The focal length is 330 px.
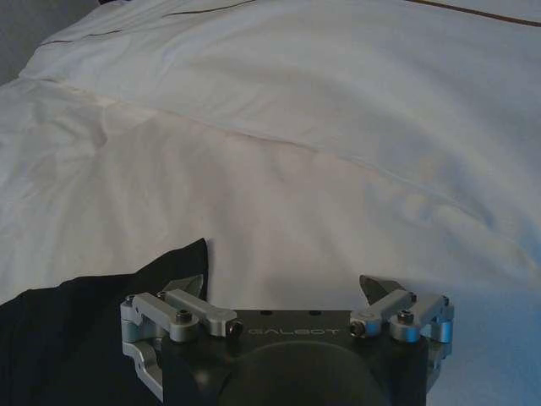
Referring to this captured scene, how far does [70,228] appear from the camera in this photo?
355mm

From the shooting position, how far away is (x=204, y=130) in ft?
1.360

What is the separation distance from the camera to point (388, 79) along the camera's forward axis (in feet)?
0.861

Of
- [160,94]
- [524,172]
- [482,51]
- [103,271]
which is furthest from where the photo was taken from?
[160,94]

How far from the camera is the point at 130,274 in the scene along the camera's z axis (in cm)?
29.0

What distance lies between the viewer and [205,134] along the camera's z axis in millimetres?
407

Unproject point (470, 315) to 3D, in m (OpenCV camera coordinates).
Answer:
(0.111, 0.060, 0.179)

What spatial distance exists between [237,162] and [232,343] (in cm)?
24.8

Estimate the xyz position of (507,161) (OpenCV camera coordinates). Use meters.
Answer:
(0.150, -0.028, 0.205)

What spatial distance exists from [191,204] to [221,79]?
0.503ft

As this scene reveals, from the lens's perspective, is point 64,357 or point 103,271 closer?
point 64,357

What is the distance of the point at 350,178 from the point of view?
0.874 feet

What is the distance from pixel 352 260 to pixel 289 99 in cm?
16.3

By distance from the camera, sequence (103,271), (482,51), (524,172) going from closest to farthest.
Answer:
(524,172)
(482,51)
(103,271)

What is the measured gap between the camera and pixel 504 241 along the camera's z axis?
0.191 m

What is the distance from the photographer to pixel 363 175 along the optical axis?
261 millimetres

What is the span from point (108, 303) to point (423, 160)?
0.881 ft

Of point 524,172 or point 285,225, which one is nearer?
point 524,172

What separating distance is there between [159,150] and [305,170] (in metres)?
0.209

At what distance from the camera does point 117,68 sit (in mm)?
584

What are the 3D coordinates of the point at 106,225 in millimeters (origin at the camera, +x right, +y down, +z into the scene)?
(-167, 21, 344)

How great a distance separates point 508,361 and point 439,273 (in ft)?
0.172
